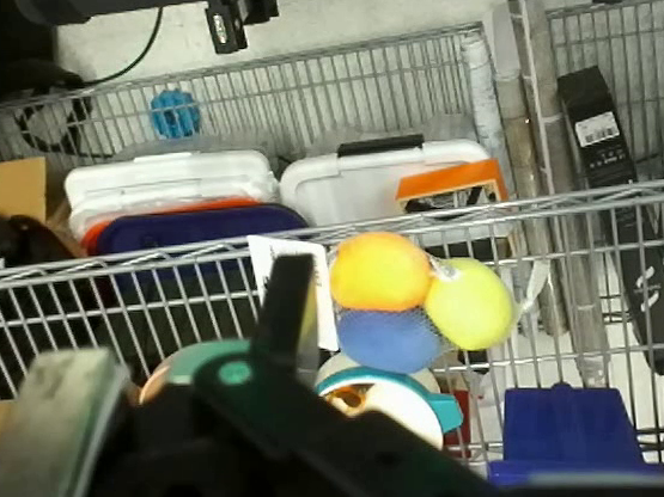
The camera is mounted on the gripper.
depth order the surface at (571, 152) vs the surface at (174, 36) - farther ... the surface at (174, 36)
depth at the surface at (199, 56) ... 5 feet
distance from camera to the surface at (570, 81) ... 4 feet
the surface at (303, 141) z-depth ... 5 feet
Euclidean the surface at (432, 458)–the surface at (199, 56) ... 5 feet
